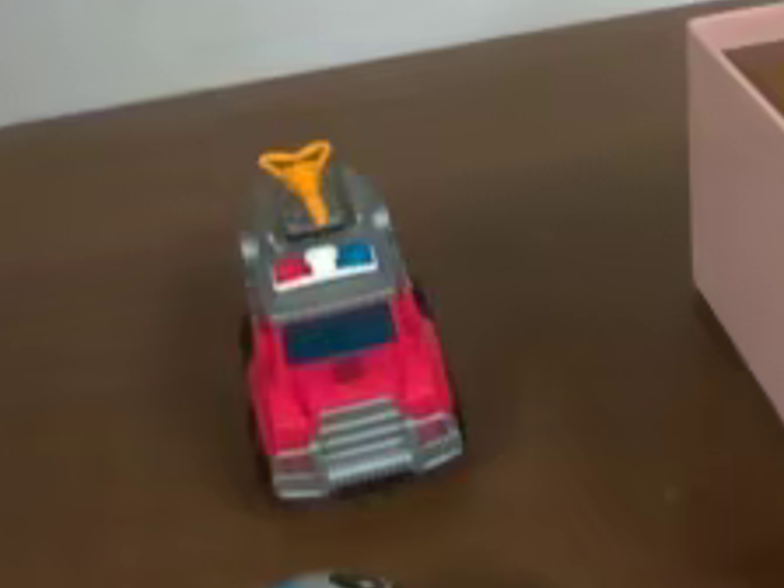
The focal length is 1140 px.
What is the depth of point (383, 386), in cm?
33.1
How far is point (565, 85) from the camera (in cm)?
57.8
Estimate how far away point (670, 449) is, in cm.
34.8
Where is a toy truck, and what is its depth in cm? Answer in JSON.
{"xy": [358, 421], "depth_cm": 32.7}
